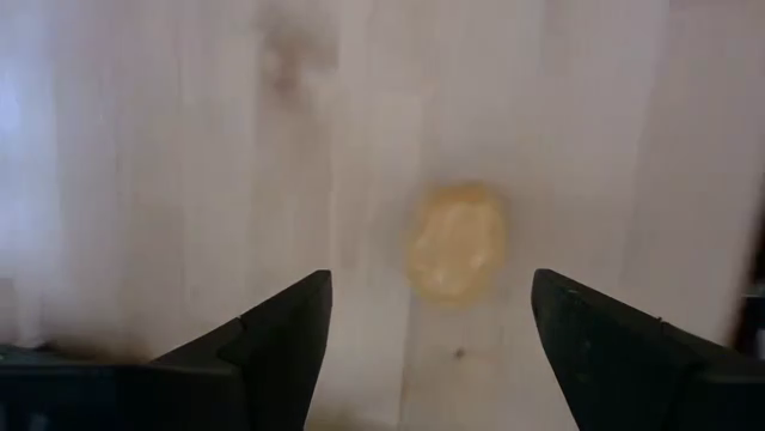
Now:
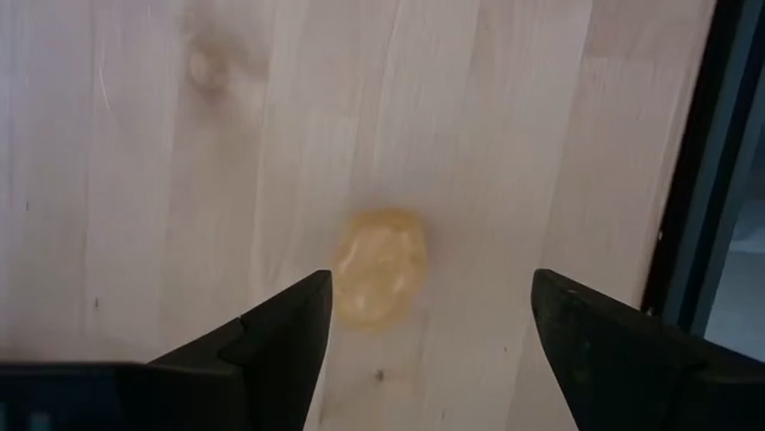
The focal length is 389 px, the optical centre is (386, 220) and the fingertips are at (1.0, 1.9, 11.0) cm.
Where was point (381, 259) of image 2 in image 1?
[458, 235]
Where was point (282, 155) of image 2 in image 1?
[354, 139]
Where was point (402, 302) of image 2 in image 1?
[481, 277]
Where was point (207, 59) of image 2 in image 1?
[279, 55]
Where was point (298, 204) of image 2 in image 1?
[371, 185]
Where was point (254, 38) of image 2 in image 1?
[321, 31]
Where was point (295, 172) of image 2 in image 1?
[366, 156]
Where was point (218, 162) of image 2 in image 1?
[293, 151]
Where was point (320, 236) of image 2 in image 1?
[395, 216]
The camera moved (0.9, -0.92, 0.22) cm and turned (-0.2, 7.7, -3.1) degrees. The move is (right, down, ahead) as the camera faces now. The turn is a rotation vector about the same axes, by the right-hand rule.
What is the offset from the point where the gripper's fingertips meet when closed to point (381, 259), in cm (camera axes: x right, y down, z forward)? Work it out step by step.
Match in image 1: (458, 235)
Lens distortion: small
Without the rotation = (458, 235) rotated by (0.2, -7.7, 3.1) degrees = (404, 236)
Disparity in x = 404 - 381 = 23 px
Pixels from centre = 404 - 386 = 18 px
Depth = (focal length × move right - pixels from centre × move ahead) / disparity = (389 × 0.9 - 18 × 0.22) / 23 = (350.1 - 3.96) / 23 = 346.14 / 23 = 15.0 cm
Right of the camera = (x - centre x) × depth / focal length = (381 - 386) × 15.0 / 389 = -0.2 cm
Down from the camera = (y - centre y) × depth / focal length = (259 - 220) × 15.0 / 389 = 1.5 cm
From the fingertips = (right, down, depth) - fingertips = (-0.2, 1.5, 15.0) - (1.0, 1.9, 11.0) = (-1.2, -0.4, 4.0) cm
Between the fingers? no
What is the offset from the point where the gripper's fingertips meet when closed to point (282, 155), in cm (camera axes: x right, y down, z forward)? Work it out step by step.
Match in image 1: (354, 139)
Lens distortion: small
Without the rotation = (354, 139) rotated by (0.2, -7.7, 3.1) degrees = (305, 133)
Disparity in x = 305 - 282 = 23 px
Pixels from centre = 305 - 386 = -81 px
Depth = (focal length × move right - pixels from centre × move ahead) / disparity = (389 × 0.9 - (-81) × 0.22) / 23 = (350.1 - (-17.82)) / 23 = 367.92 / 23 = 16.0 cm
Right of the camera = (x - centre x) × depth / focal length = (282 - 386) × 16.0 / 389 = -4.3 cm
Down from the camera = (y - centre y) × depth / focal length = (155 - 220) × 16.0 / 389 = -2.7 cm
From the fingertips = (right, down, depth) - fingertips = (-4.3, -2.7, 16.0) - (1.0, 1.9, 11.0) = (-5.3, -4.6, 5.0) cm
Between the fingers? no
